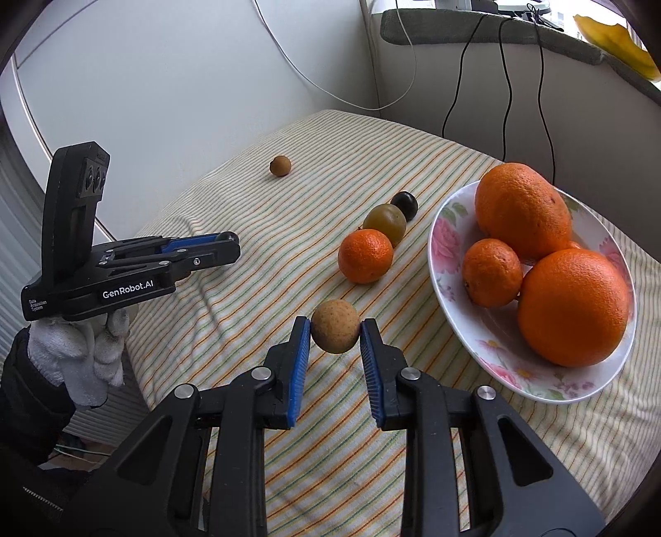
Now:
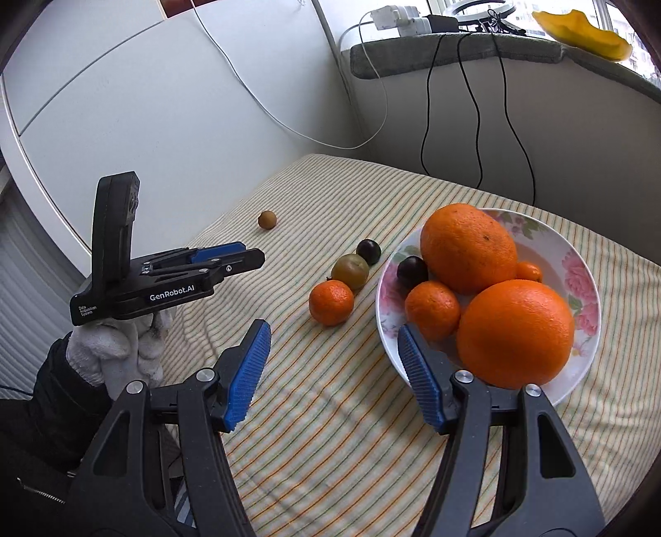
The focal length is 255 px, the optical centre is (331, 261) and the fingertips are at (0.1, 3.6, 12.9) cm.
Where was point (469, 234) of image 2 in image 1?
[538, 193]
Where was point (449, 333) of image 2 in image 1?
[510, 299]
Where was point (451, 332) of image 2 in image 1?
[513, 298]
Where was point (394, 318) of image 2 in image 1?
[448, 278]
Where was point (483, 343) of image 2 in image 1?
[551, 311]
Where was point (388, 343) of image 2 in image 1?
[446, 305]
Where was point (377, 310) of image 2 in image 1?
[430, 268]
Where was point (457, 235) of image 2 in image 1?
[527, 192]
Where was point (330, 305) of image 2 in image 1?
[369, 258]
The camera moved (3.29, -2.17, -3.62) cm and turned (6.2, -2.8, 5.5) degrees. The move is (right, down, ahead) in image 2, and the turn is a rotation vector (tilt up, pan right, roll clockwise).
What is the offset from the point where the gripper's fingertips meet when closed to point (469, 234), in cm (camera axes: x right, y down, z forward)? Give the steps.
Same point in image 1: (538, 193)
Lens distortion: too large to triangulate
Depth by eye ≈ 13.8 cm
Right of the camera ≈ 8.4 cm
Down from the camera ≈ -1.6 cm
Offset = (right, down, depth) - fingertips = (8.4, -1.6, 13.8) - (0.1, 3.6, 12.9) = (8.3, -5.2, 0.9) cm
Between the fingers? no
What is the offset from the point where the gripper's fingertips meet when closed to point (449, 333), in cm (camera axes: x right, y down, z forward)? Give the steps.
Same point in image 1: (510, 299)
Lens distortion: too large to triangulate
Depth by eye ≈ 14.0 cm
Right of the camera ≈ 7.2 cm
Down from the camera ≈ 4.4 cm
Offset = (right, down, depth) - fingertips = (7.2, 4.4, 14.0) - (0.1, 3.6, 12.9) = (7.1, 0.8, 1.1) cm
Between the fingers? no
